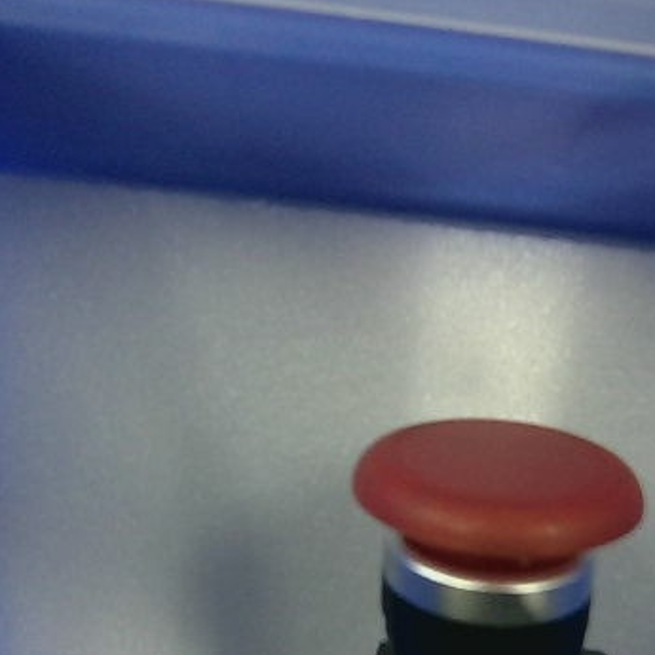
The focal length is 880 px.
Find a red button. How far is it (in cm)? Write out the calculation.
Position in the image: (481, 494)
Edge pixels: (357, 495), (640, 495)
Span in pixels = 640 − 357 = 283 px
Physical span ≈ 4.5 cm
Distance = focal length × physical span ÷ span in pixels = 880 × 4.5 ÷ 283 = 14.0 cm
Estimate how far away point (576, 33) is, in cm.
12.6
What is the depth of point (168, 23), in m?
0.12
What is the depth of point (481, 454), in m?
0.14
